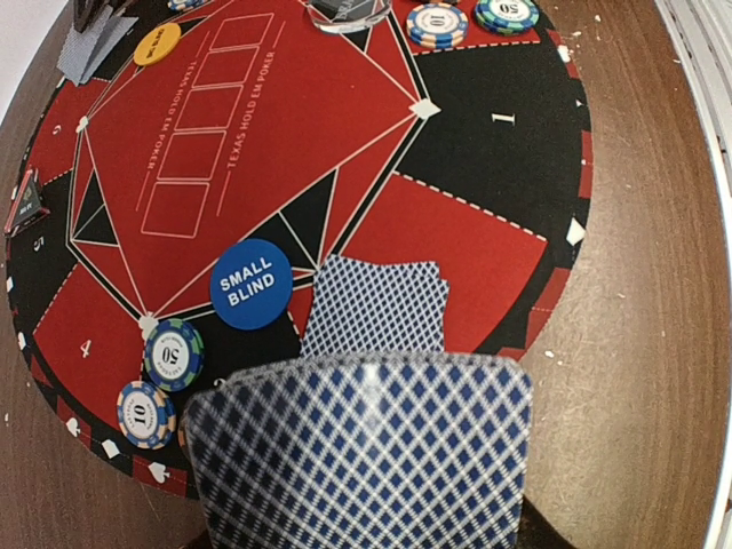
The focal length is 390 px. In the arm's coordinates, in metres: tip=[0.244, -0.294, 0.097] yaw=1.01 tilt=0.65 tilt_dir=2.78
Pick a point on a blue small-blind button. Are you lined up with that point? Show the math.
Blue small-blind button: at (251, 284)
Where the gripper would land if lowered straight down: (380, 485)
Offset right in the picture ≈ -0.080 m
Offset up in the picture ≈ 0.073 m
Picture right, in the arm's axes = (cos(yaw), sin(yaw)) = (cos(1.01), sin(1.01)) = (0.532, 0.847)
Picture up, in the arm's axes = (-sin(yaw), cos(yaw)) = (-0.847, 0.532)
Move = offset right × picture right + offset up × picture up = -0.080 × (0.532, 0.847) + 0.073 × (-0.847, 0.532) = (-0.104, -0.029) m
Goal = tip + move = (0.244, -0.294) + (-0.104, -0.029) = (0.140, -0.323) m
Distance to move = √((-0.104)² + (-0.029)²) = 0.108 m
Lined up (within 0.02 m)? 0.108 ≥ 0.02, so no
